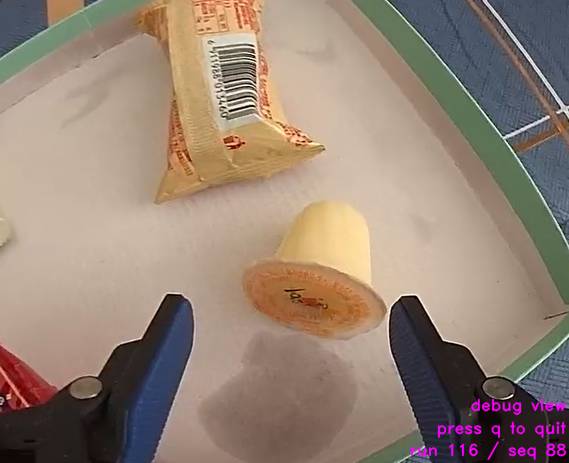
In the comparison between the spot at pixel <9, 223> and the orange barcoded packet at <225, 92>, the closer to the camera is the orange barcoded packet at <225, 92>.
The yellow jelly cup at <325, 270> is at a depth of 5 inches.
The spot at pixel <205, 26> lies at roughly 6 inches from the camera.
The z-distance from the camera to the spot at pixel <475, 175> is 7 inches.
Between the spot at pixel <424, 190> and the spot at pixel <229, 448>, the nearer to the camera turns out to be the spot at pixel <229, 448>.
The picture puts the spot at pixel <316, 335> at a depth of 6 inches.
